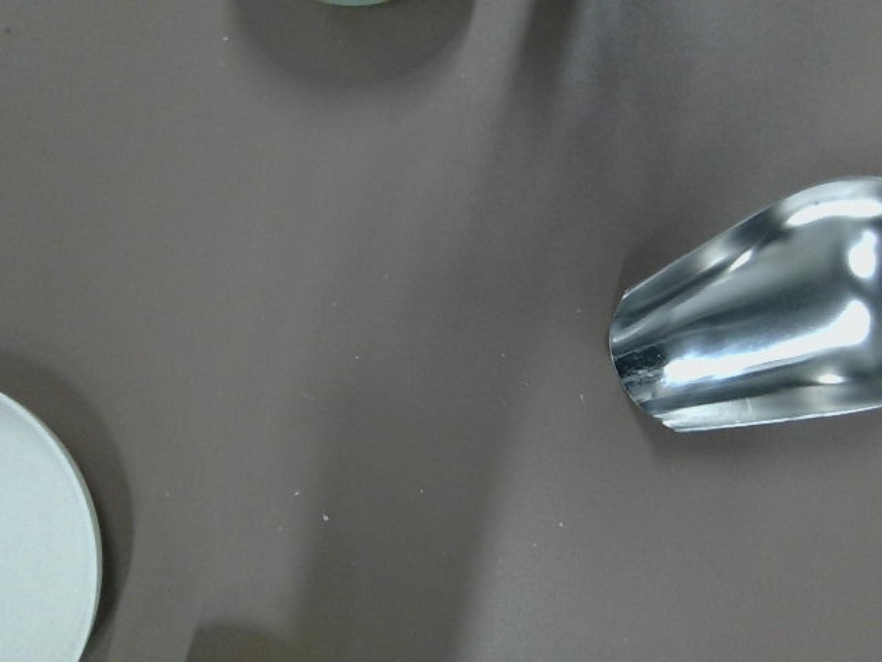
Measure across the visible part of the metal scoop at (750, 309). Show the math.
Actual span ≈ 9.1 cm
Edges: (740, 222), (764, 422)
Span in the image = √((764 - 740)² + (422 - 222)²) = 201 px
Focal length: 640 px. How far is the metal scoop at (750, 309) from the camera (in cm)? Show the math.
Distance = focal length · actual span / span in the image = 640 · 9.1 / 201 = 29.0 cm
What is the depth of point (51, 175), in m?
0.354
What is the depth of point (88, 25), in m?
0.357
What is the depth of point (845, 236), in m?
0.276
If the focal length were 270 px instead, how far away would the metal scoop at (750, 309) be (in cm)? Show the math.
Distance = focal length · actual span / span in the image = 270 · 9.1 / 201 = 12.2 cm
